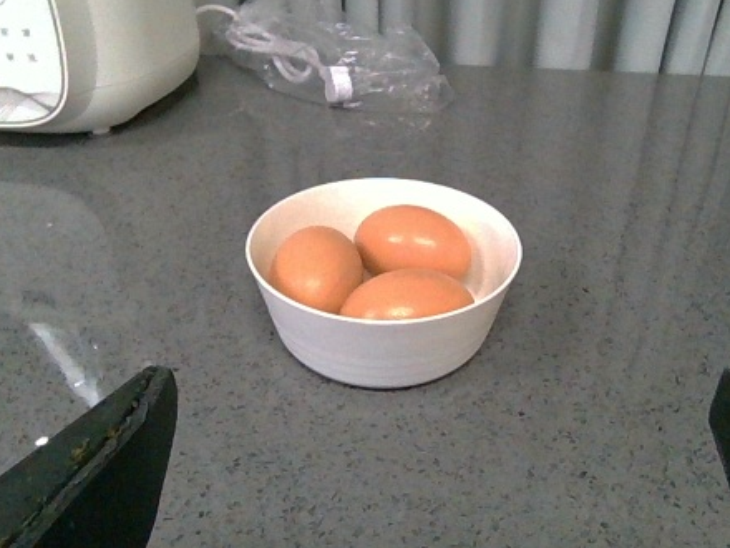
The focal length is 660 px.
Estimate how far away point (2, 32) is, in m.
0.429
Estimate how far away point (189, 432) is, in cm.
25.3
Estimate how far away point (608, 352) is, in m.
0.296
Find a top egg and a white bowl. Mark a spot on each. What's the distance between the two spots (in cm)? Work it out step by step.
Top egg: pixel (402, 236), depth ~ 30.8 cm
White bowl: pixel (362, 352), depth ~ 25.2 cm
Difference in the image plane ~ 4.8 cm
Depth difference = 30.8 - 25.2 = 5.6 cm
Distance = sqrt(difference in the image plane**2 + depth difference**2) = sqrt(4.8**2 + 5.6**2) = 7.4 cm
